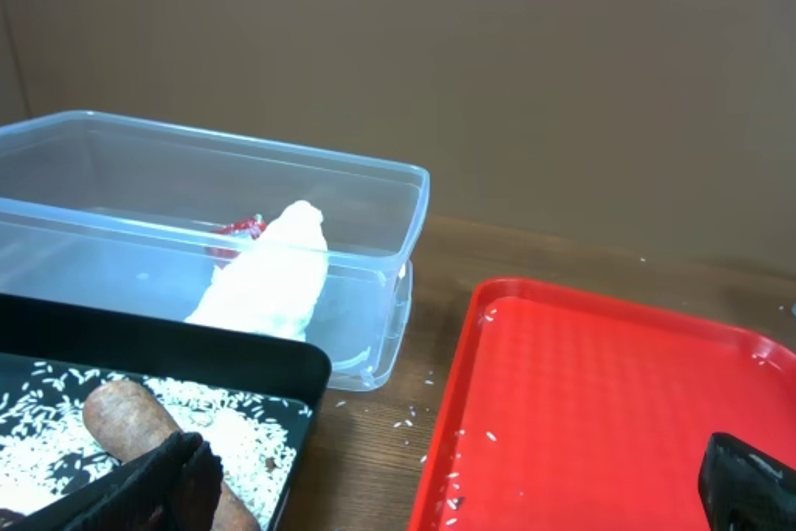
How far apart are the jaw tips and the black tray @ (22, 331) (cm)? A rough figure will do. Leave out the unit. 35
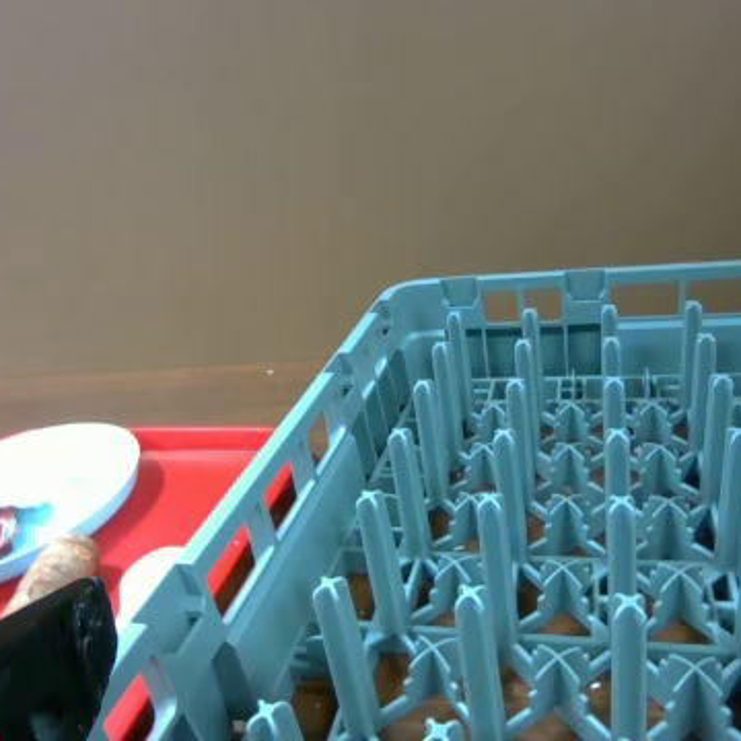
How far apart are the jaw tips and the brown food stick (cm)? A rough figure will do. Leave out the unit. 36
